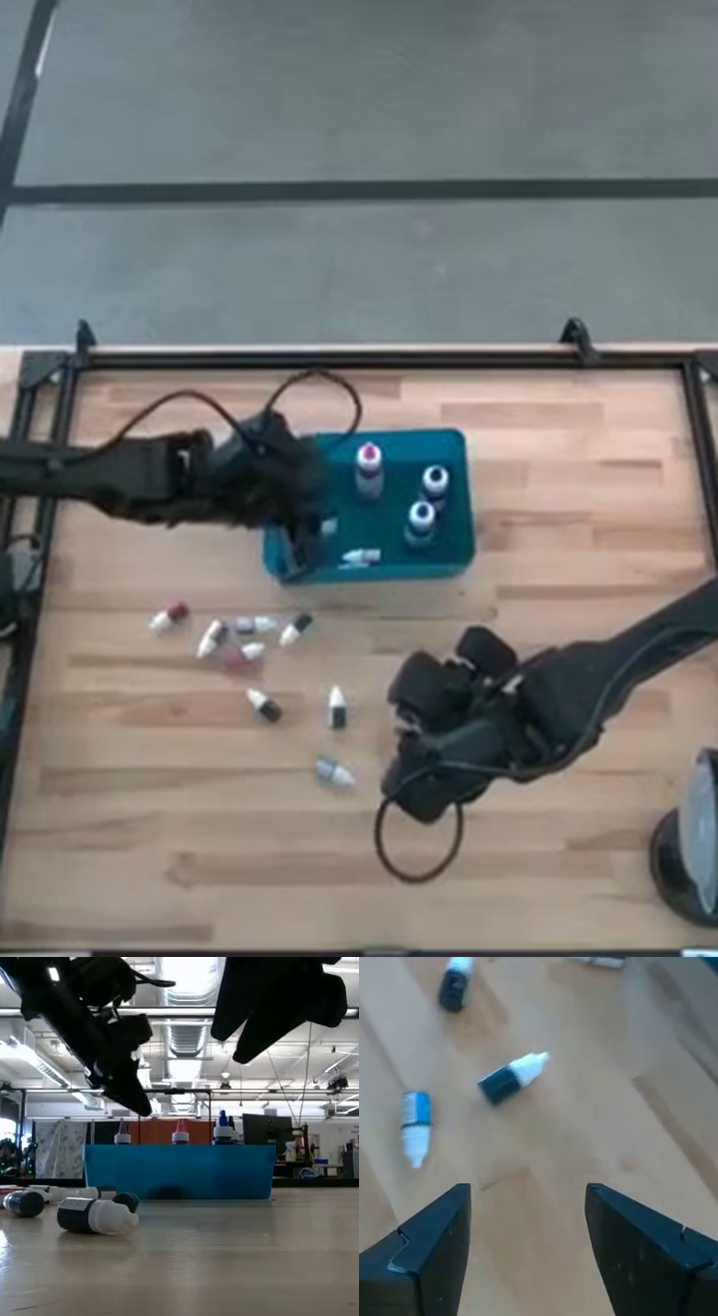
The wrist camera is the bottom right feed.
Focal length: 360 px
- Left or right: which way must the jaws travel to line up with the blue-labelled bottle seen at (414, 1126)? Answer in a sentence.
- With the gripper as reference, the blue-labelled bottle seen at (414, 1126) sits to the left.
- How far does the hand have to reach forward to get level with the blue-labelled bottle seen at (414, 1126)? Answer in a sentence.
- Looking down the gripper's axis, the fingertips are behind the blue-labelled bottle seen at (414, 1126) by 11.6 centimeters.
